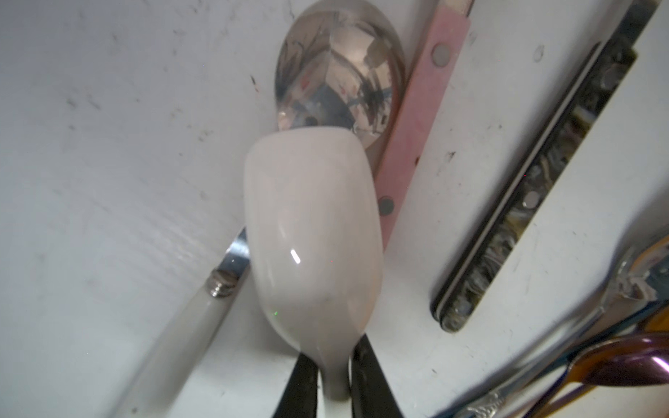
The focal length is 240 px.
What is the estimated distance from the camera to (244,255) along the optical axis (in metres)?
0.08

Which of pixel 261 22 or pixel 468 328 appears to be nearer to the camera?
pixel 261 22

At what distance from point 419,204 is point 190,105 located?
0.270 feet

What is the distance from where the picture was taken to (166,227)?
7.7cm

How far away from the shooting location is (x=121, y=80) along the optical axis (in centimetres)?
6.6

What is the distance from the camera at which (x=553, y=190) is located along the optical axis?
103 mm

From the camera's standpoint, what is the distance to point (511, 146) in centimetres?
9.4

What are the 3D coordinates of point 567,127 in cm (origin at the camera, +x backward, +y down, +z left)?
(-8.6, -2.7, -8.3)

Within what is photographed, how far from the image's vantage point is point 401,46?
0.255 ft

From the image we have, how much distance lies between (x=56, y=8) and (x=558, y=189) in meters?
0.18

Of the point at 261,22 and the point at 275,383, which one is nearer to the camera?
the point at 261,22

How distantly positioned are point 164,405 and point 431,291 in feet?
0.35

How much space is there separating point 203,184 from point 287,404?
0.06 m

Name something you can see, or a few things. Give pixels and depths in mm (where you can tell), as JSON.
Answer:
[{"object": "silver spoon", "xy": [337, 75]}, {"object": "white spoon", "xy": [311, 224]}, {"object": "mottled handle", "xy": [532, 195], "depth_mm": 90}, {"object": "pink handle", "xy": [420, 117], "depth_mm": 79}]

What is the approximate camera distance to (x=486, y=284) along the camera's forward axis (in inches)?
3.77

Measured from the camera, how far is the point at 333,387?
0.252ft

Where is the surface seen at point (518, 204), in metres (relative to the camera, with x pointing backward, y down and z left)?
(-0.090, -0.002, -0.068)
